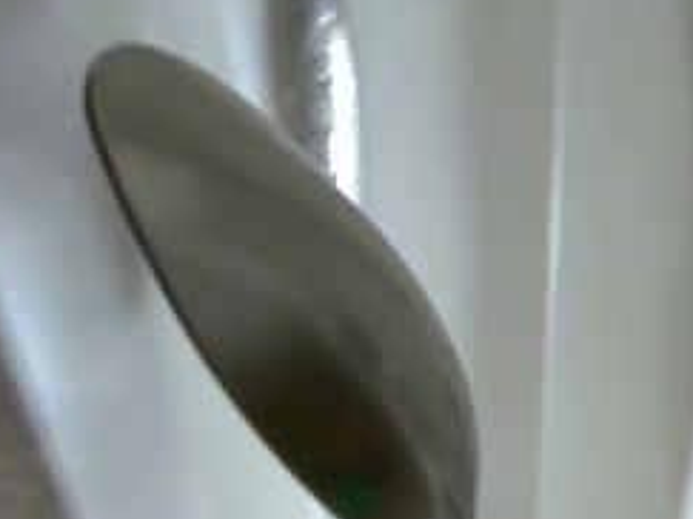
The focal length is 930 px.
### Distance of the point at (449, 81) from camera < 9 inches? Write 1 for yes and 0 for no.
1

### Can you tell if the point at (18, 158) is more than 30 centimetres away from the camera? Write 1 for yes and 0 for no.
0

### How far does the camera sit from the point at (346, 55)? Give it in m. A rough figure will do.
0.15

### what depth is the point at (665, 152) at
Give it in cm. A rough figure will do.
16

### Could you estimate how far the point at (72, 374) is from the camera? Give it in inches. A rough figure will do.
7

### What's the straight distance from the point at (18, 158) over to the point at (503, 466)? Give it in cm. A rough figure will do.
11

